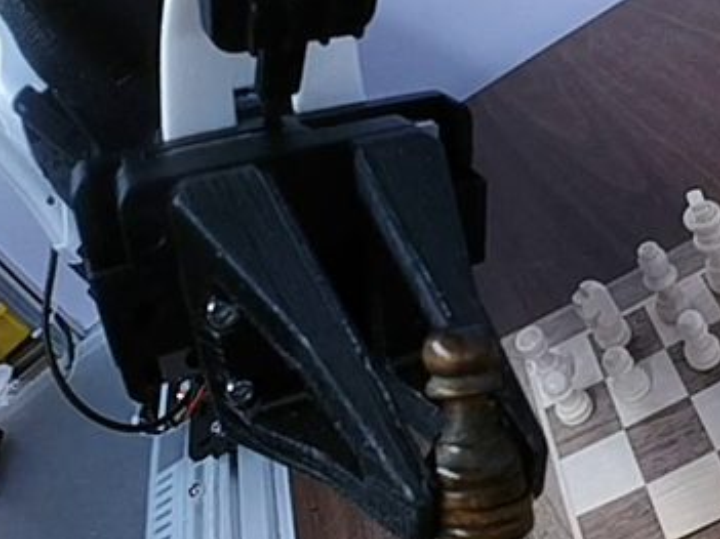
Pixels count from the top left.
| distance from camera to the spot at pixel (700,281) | 11.6 inches |
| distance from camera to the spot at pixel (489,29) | 24.8 inches |
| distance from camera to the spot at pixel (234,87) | 6.3 inches |
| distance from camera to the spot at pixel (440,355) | 4.1 inches |
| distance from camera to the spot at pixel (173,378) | 6.8 inches |
